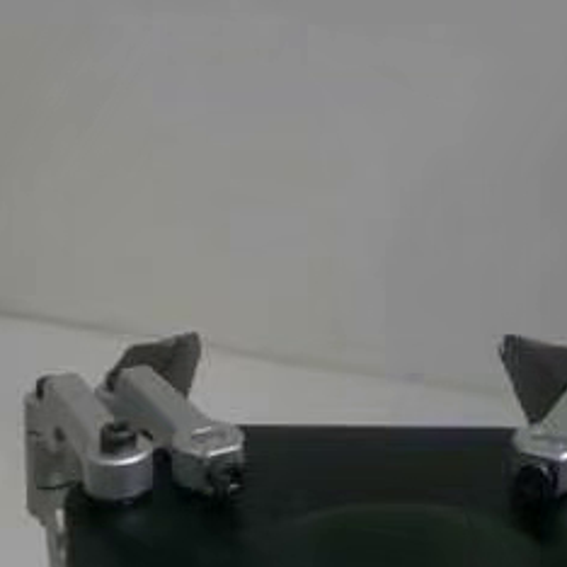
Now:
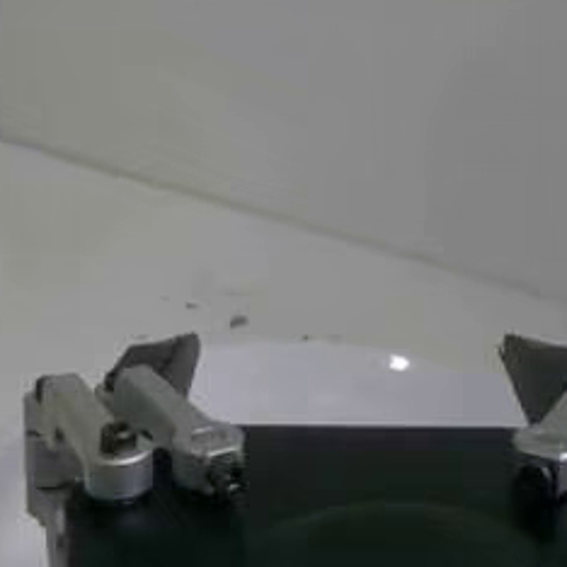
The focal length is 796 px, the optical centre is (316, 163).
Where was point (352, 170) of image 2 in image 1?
[333, 304]
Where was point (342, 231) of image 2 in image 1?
[332, 362]
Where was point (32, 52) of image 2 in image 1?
[23, 230]
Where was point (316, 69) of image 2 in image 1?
[286, 215]
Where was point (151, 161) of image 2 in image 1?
[144, 318]
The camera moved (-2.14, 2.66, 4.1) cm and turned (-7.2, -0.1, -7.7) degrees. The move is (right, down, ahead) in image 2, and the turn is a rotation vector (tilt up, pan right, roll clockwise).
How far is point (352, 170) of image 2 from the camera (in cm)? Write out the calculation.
Same point in image 1: (333, 304)
Lens distortion: small
With the camera's turn undone = (333, 304) rotated by (7.2, 0.1, 7.7) degrees = (322, 204)
Disparity in y = 204 - 170 = 34 px
Pixels from centre = 204 - 163 = 41 px
Depth = (focal length × move down - pixels from centre × move ahead) / disparity = (796 × 2.66 - 41 × 4.1) / 34 = (2117.36 - 168.1) / 34 = 1949.26 / 34 = 57.3 cm
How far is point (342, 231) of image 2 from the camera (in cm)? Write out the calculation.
Same point in image 1: (332, 362)
Lens distortion: small
With the camera's turn undone = (332, 362) rotated by (7.2, 0.1, 7.7) degrees = (313, 259)
Disparity in x = 313 - 342 = -29 px
Pixels from centre = 313 - 316 = -3 px
Depth = (focal length × move right - pixels from centre × move ahead) / disparity = (796 × (-2.14) - (-3) × 4.1) / (-29) = (-1703.44 - (-12.3)) / (-29) = -1691.14 / (-29) = 58.3 cm
